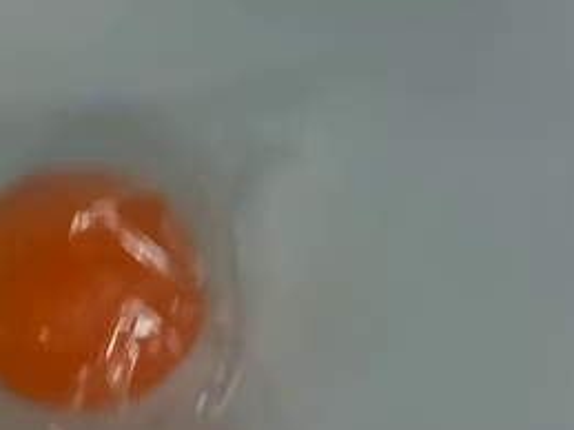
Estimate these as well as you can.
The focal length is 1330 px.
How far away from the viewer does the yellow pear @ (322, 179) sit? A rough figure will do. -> There isn't a yellow pear in this view.
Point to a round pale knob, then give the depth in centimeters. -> There isn't a round pale knob in this view.
Need depth of the orange fruit @ (74, 289) from the camera. A rough figure will do. -> 39 cm
